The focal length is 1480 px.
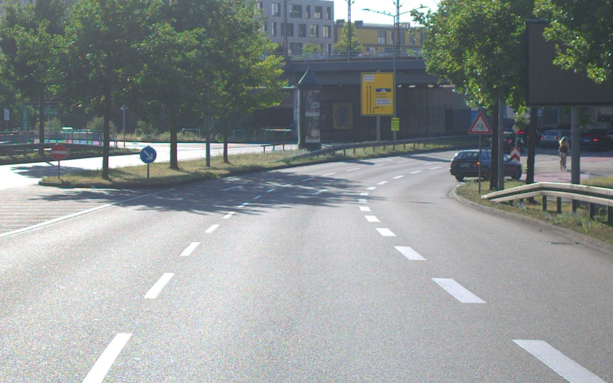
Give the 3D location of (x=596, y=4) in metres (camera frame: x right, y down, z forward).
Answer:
(5.46, -3.49, 27.92)

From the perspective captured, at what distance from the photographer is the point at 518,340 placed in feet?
40.2

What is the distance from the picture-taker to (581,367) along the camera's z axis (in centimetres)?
1082

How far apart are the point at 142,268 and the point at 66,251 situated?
10.3 feet

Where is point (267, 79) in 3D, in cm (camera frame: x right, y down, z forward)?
(-198, -562, 7453)

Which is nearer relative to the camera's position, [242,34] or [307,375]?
[307,375]

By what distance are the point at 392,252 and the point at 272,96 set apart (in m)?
52.6

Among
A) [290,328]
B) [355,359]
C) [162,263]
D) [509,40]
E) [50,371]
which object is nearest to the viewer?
[50,371]

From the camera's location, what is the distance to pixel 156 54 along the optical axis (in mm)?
51320

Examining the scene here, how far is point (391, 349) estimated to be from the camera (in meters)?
11.6

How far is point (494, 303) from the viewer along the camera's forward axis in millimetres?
15303

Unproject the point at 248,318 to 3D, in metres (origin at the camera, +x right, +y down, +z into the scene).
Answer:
(-0.53, 1.16, 13.51)

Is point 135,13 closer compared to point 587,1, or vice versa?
point 587,1

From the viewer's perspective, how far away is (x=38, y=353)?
36.0ft

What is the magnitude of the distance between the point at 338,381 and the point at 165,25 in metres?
44.7

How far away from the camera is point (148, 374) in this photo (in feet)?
33.0

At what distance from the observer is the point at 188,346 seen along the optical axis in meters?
11.6

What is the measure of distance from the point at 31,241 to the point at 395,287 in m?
7.98

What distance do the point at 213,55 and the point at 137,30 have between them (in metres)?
10.1

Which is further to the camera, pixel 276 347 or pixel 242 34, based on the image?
pixel 242 34

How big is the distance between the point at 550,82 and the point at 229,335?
25687 millimetres

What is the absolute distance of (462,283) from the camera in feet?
57.8

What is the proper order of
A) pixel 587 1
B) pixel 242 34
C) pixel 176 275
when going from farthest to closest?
pixel 242 34, pixel 587 1, pixel 176 275
